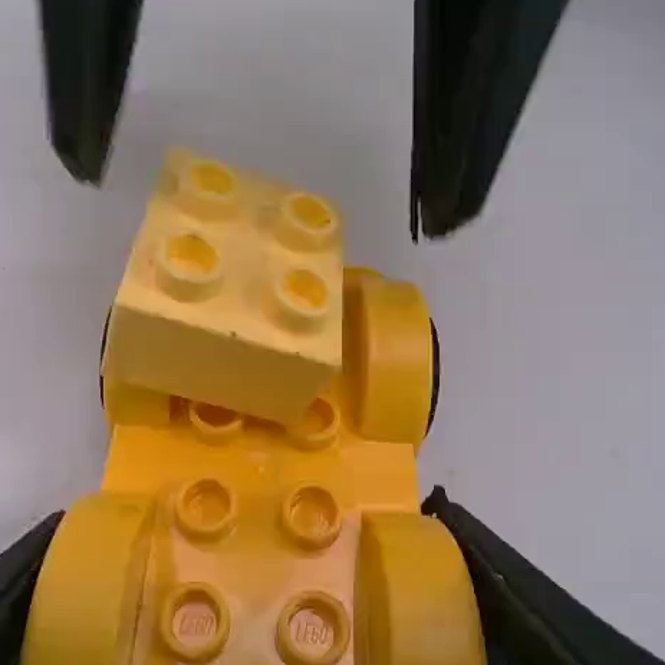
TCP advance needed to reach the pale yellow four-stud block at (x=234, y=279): 7 mm
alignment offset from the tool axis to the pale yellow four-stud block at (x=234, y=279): left by 3 mm, then up by 44 mm
